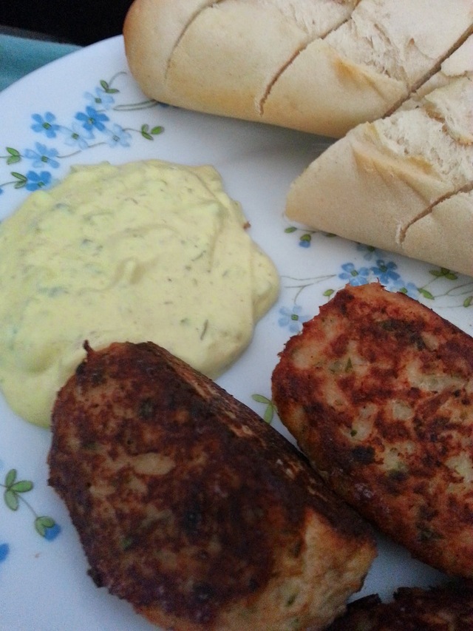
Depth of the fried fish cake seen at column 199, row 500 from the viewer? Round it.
18 centimetres
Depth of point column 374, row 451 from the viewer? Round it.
21 centimetres
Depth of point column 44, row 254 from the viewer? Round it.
24 centimetres
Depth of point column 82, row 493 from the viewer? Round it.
19 centimetres
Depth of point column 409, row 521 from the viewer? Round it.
20 centimetres
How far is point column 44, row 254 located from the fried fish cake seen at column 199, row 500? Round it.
9 centimetres
